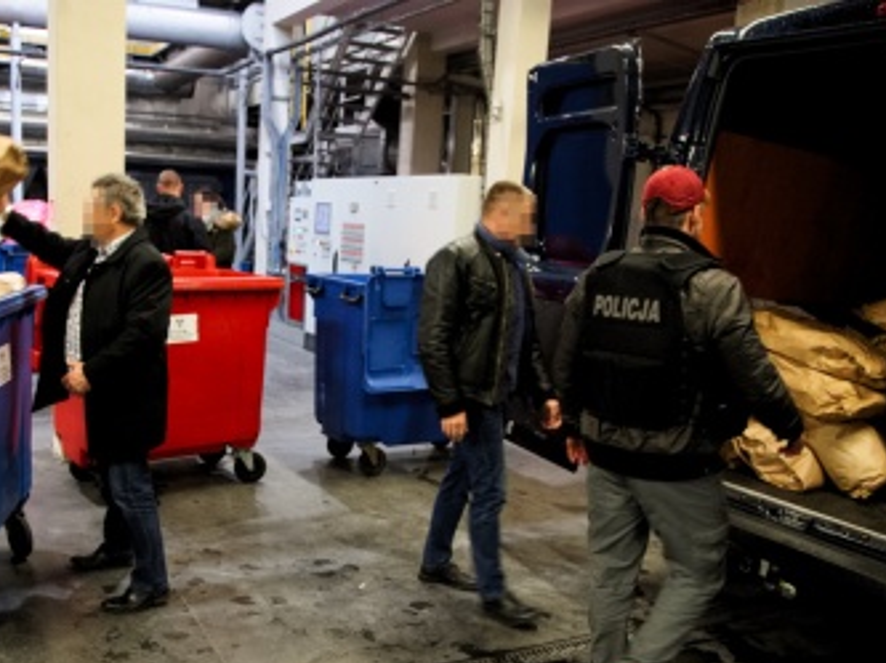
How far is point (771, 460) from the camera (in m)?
3.119
